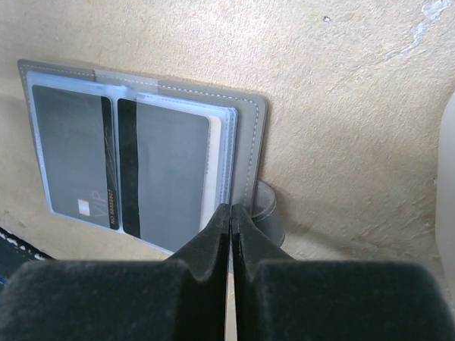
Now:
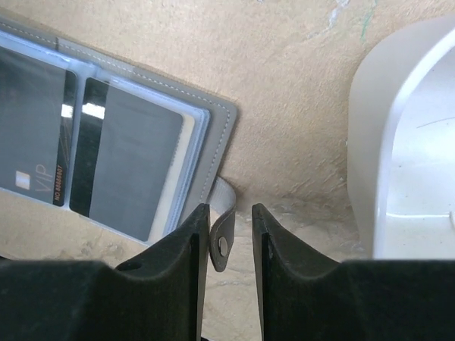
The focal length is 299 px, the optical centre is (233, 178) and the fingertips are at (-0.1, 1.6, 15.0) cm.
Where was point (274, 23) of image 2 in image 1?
[343, 44]
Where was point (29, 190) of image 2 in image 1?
[90, 216]
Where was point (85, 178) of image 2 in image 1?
[131, 199]
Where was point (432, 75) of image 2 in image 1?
out of view
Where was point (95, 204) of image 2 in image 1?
[144, 225]
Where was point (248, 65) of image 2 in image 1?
[312, 92]
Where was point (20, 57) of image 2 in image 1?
[66, 93]
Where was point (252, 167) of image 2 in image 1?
[315, 204]
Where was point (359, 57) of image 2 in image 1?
[454, 78]
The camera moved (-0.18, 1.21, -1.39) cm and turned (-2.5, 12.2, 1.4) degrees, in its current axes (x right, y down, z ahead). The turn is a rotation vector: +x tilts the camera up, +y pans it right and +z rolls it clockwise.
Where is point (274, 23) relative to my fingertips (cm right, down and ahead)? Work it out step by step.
In image 1: (343, 44)
Lens distortion: small, but the shift is too small to rely on once the turn is undone
Depth ≈ 13.6 cm
Right of the camera = (x − centre x) × depth ÷ focal length = (274 − 233) × 13.6 ÷ 299 = 1.9 cm
Down from the camera = (y − centre y) × depth ÷ focal length = (23 − 178) × 13.6 ÷ 299 = -7.1 cm
From the fingertips = (right, down, depth) − fingertips = (1.9, -7.1, 13.6) − (-0.1, 1.6, 15.0) = (2.0, -8.7, -1.4) cm
Between the fingers? no
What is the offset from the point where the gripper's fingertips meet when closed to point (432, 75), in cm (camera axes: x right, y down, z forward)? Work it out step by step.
In image 1: out of view, so can't triangulate
Depth ≈ 13.2 cm
Right of the camera = (x − centre x) × depth ÷ focal length = (432 − 233) × 13.2 ÷ 299 = 8.8 cm
Down from the camera = (y − centre y) × depth ÷ focal length = (75 − 178) × 13.2 ÷ 299 = -4.5 cm
From the fingertips = (right, down, depth) − fingertips = (8.8, -4.5, 13.2) − (-0.1, 1.6, 15.0) = (8.9, -6.1, -1.8) cm
Between the fingers? no
